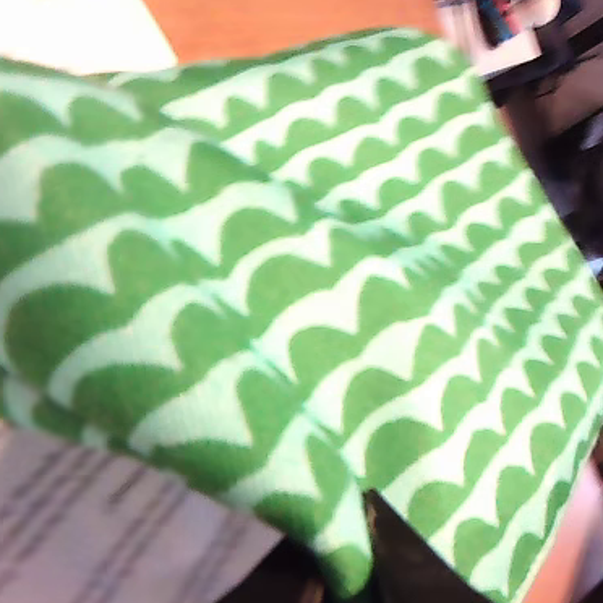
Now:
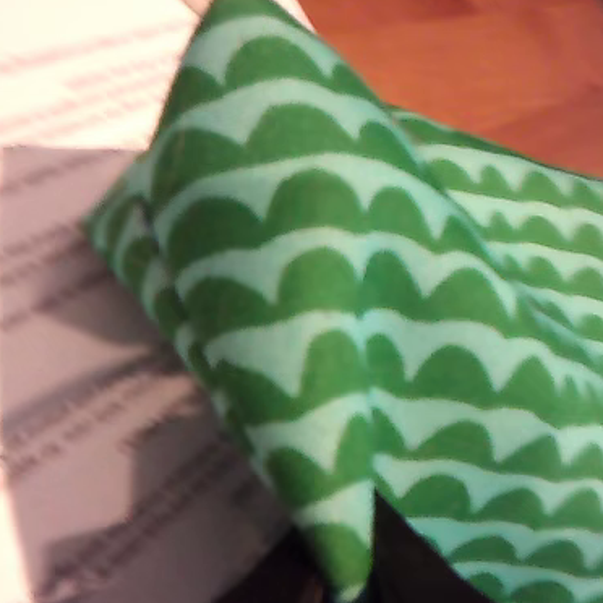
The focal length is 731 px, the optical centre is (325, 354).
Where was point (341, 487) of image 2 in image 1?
moved
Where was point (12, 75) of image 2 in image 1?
out of view
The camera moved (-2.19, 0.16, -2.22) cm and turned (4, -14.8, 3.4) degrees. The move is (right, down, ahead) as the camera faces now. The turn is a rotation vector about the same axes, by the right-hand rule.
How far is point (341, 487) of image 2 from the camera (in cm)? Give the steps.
Same point in image 1: it moved, so can't triangulate
Estimated depth: about 10.0 cm
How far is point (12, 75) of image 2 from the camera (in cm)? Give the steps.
Same point in image 1: out of view, so can't triangulate
Estimated depth: about 16.9 cm
